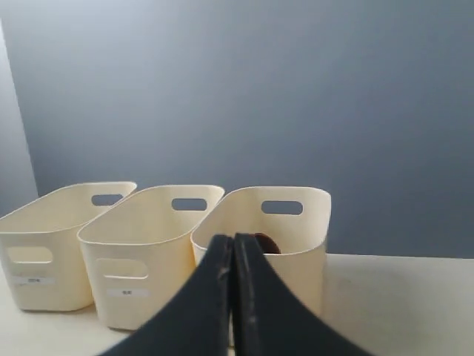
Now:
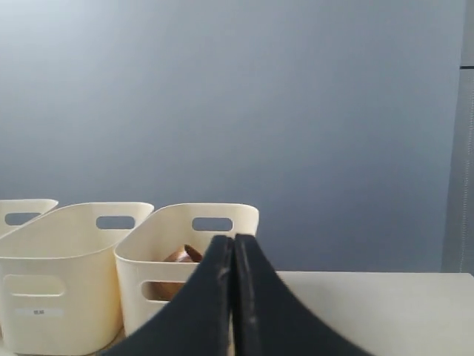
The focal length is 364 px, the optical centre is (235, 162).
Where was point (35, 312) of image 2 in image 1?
[123, 292]
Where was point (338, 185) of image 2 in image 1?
[417, 161]
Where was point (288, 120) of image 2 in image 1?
[360, 94]
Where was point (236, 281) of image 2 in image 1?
on the gripper
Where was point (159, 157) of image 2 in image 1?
[226, 137]
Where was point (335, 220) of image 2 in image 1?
[413, 199]
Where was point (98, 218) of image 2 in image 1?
[173, 200]
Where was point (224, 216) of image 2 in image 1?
[294, 199]
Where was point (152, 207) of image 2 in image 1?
[223, 190]
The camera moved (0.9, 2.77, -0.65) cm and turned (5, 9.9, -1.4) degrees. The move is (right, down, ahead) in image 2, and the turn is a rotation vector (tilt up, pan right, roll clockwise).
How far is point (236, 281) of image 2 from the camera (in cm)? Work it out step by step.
Match in image 1: it moves with the camera, so can't triangulate
Depth by eye ≈ 9.4 cm
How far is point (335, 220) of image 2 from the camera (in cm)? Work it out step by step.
Match in image 1: (413, 199)
Lens distortion: small
With the camera's turn undone = (413, 199) rotated by (-5, -9.9, 1.4) degrees = (341, 231)
Disparity in y = 231 − 220 = 11 px
Pixels from centre = 231 − 162 = 69 px
Depth = (focal length × move down − pixels from centre × move ahead) / disparity = (364 × 2.77 − 69 × (-0.65)) / 11 = (1008.28 − (-44.85)) / 11 = 1053.13 / 11 = 95.7 cm
